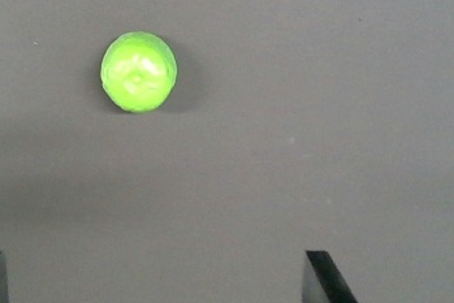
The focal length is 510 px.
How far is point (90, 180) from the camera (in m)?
0.555
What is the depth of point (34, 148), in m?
0.545
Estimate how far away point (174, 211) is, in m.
0.566
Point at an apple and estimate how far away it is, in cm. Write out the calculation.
Location: (139, 73)
Edges: (138, 31), (138, 112)
Apparent size = 112 − 31 = 81 px
Actual size ≈ 7.5 cm
Depth = focal length × actual size ÷ apparent size = 510 × 7.5 ÷ 81 = 47.2 cm
